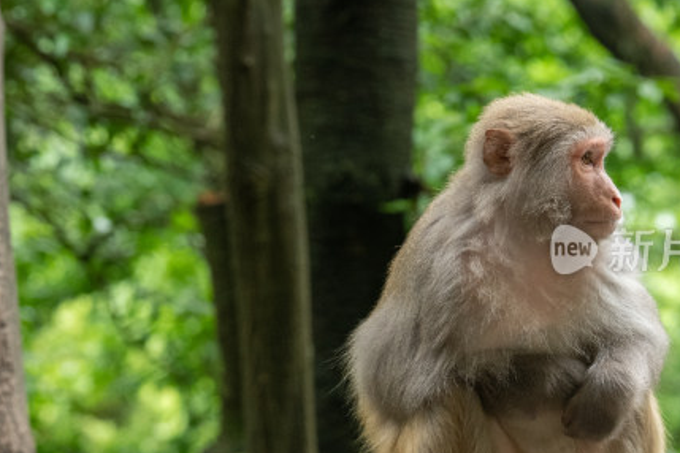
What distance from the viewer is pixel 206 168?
1610 cm

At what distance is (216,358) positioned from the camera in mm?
16980

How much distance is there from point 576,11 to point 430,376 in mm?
16689

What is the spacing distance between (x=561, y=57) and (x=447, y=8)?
6.75 feet

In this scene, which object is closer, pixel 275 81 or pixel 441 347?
pixel 441 347

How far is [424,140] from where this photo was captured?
12.3 metres

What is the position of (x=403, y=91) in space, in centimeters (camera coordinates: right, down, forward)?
(24, -52, 1047)

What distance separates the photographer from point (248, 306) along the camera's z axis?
8931mm

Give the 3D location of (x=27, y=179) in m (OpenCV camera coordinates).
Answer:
(-1.87, -0.28, 16.46)

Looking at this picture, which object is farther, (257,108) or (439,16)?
(439,16)

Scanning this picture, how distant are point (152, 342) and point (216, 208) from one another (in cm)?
1086

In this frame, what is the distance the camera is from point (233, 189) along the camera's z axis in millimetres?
8870

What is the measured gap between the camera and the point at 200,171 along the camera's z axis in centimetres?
1678

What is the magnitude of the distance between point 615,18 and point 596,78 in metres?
9.88

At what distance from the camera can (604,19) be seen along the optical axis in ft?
67.1

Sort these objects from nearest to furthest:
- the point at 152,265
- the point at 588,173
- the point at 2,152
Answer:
the point at 588,173 → the point at 2,152 → the point at 152,265

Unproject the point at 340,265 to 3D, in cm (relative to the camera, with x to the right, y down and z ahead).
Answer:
(0, 15, 1039)

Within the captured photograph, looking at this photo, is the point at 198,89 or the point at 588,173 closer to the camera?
the point at 588,173

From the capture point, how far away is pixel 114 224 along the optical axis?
53.7 ft

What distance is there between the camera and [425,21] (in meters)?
15.5

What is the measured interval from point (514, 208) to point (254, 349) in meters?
2.37

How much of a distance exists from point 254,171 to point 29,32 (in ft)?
18.8

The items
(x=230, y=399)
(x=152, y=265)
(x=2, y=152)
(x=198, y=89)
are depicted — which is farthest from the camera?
(x=152, y=265)
